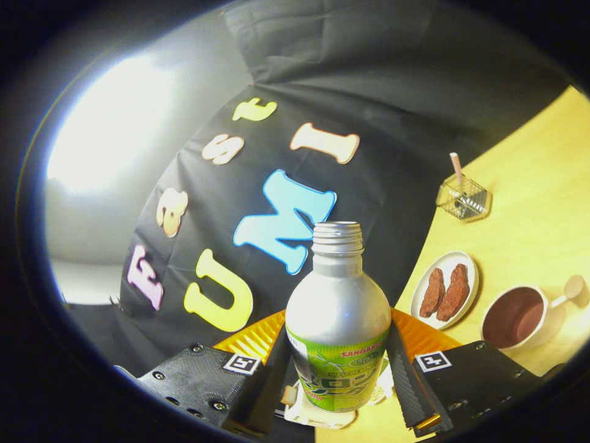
The direct distance between the surface at (x=422, y=314) and the uncapped bottle at pixel (x=338, y=319) works out to 36.3 centimetres.
The distance from the camera to the uncapped bottle at pixel (x=338, y=319) is 8.6 centimetres.
The range offset of the surface at (x=455, y=113) beyond the surface at (x=235, y=346) is 38.5 centimetres.
Seen from the camera, of the surface at (x=422, y=314) and the surface at (x=359, y=177) the further one is the surface at (x=359, y=177).
The actual distance between the surface at (x=235, y=346) and the surface at (x=217, y=285) is close to 66.2 centimetres.
The camera depth at the surface at (x=217, y=285) is 66.9 centimetres.
